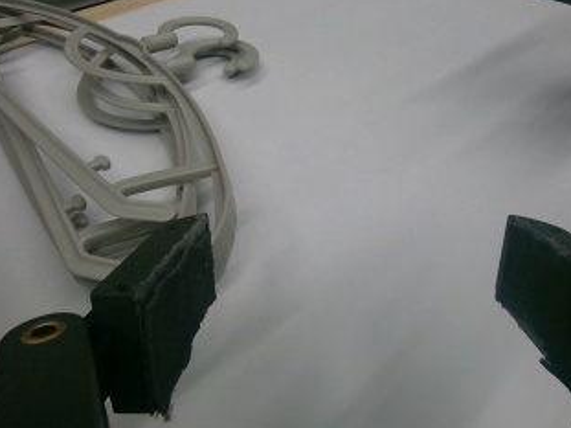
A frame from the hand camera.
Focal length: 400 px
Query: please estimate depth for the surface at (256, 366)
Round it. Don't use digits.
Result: eighteen centimetres
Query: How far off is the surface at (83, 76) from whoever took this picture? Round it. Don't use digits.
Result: thirty-four centimetres
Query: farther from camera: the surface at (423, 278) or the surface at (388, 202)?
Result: the surface at (388, 202)
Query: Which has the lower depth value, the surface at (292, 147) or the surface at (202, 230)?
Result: the surface at (202, 230)
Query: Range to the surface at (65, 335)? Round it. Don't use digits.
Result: seven centimetres
